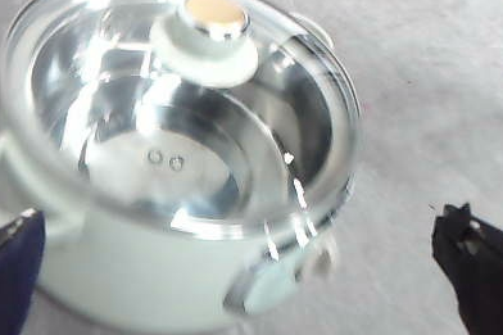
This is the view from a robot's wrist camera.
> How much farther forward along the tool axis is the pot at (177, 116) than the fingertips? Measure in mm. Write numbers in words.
three hundred fifty-two millimetres
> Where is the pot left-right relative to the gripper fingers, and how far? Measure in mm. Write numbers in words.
fifty-six millimetres left
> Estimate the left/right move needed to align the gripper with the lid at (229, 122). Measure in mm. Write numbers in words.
twelve millimetres left
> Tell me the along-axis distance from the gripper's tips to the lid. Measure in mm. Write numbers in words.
three hundred fifty-nine millimetres
